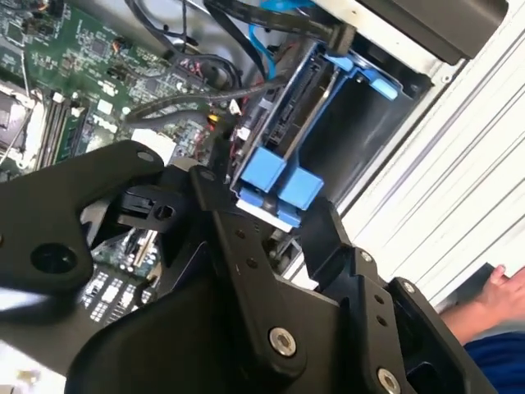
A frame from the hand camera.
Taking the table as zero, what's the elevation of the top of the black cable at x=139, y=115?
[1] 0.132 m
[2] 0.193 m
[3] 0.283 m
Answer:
2
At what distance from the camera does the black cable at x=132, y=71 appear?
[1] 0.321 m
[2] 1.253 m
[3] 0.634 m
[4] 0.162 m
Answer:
1
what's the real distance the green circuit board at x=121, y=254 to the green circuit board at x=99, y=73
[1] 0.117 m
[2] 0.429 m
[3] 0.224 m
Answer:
3
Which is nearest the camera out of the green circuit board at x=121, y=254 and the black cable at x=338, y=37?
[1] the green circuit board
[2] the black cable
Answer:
2
